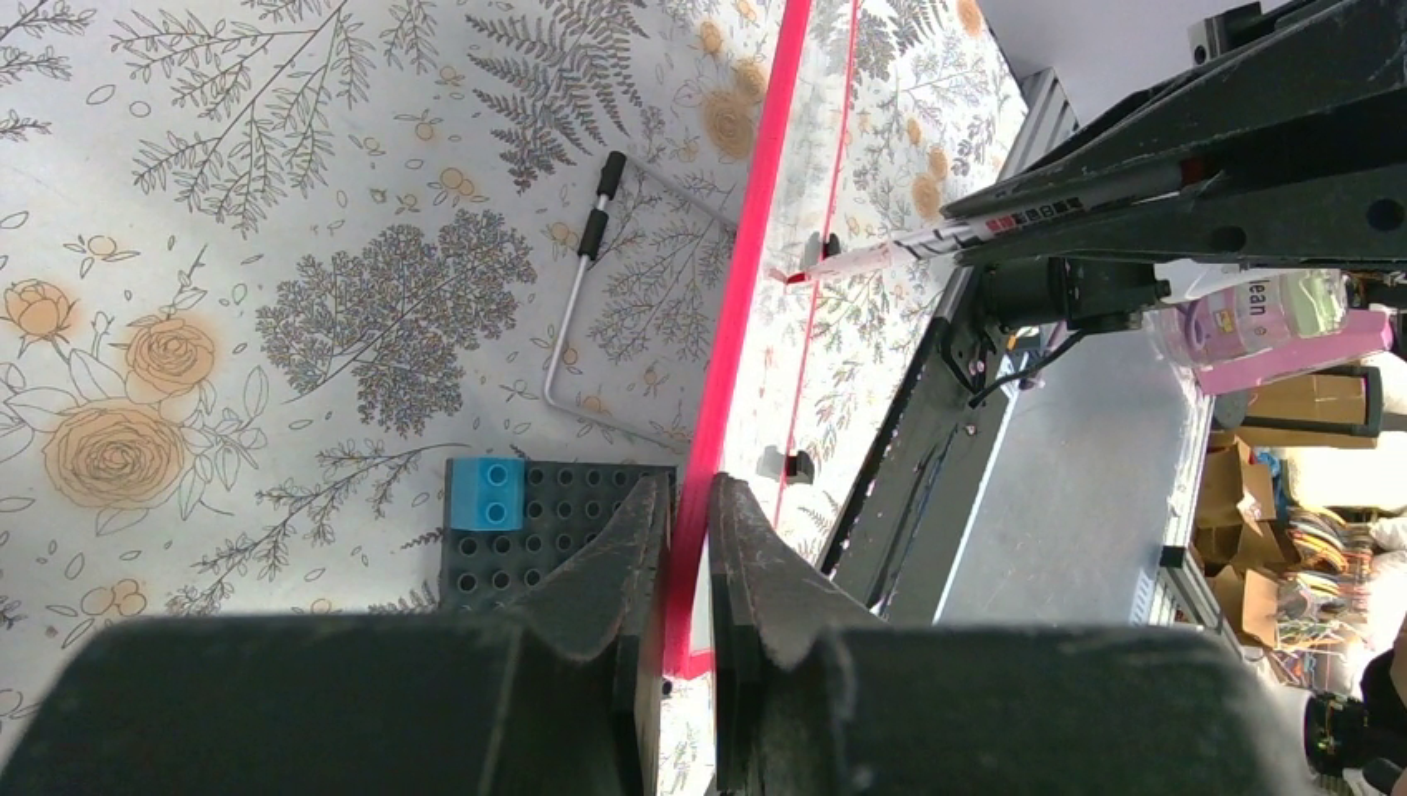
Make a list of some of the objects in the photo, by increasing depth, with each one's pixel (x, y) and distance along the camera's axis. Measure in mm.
1. blue plastic block: [485, 495]; 314 mm
2. dark gray pegboard tray: [566, 504]; 355 mm
3. cardboard box: [1248, 601]; 2617 mm
4. cardboard box: [1235, 490]; 2719 mm

